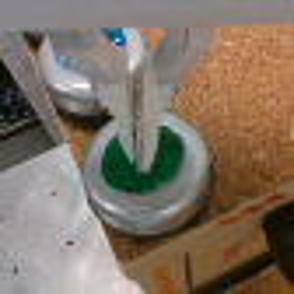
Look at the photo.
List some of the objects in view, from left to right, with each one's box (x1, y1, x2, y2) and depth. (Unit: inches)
- black keyboard: [0, 63, 38, 136]; 67.7 in
- perforated metal plate: [0, 144, 144, 294]; 25.7 in
- cardboard box: [60, 24, 294, 294]; 9.4 in
- round silver button: [84, 112, 210, 234]; 6.9 in
- black plastic object: [262, 203, 294, 284]; 10.1 in

